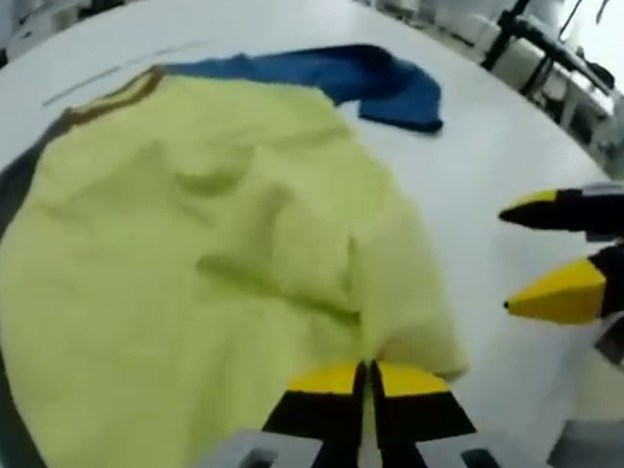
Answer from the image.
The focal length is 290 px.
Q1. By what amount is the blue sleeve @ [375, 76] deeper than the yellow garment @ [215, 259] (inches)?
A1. Roughly 5.1 inches.

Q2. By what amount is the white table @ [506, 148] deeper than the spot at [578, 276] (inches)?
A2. Roughly 7.4 inches.

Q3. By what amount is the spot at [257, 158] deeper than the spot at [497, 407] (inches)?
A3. Roughly 3.1 inches.

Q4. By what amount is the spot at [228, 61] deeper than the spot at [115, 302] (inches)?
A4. Roughly 6.2 inches.

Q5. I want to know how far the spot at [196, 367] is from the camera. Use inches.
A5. Roughly 4.7 inches.

